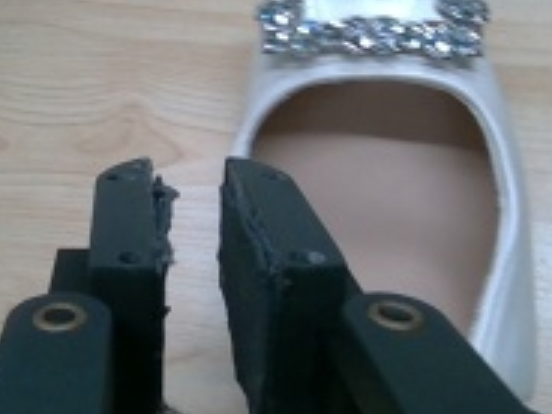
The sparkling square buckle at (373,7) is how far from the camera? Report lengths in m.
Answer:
The sparkling square buckle at (373,7) sits 0.175 metres from the camera.
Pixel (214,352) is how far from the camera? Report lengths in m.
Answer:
Pixel (214,352) sits 0.199 metres from the camera.
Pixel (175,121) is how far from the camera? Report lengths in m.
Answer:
Pixel (175,121) sits 0.220 metres from the camera.
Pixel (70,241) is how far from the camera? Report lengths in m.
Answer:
Pixel (70,241) sits 0.213 metres from the camera.
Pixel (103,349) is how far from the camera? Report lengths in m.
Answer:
Pixel (103,349) sits 0.065 metres from the camera.
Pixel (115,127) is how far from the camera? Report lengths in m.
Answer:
Pixel (115,127) sits 0.222 metres from the camera.
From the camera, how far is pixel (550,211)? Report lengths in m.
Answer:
Measured from the camera, pixel (550,211) is 0.202 metres away.
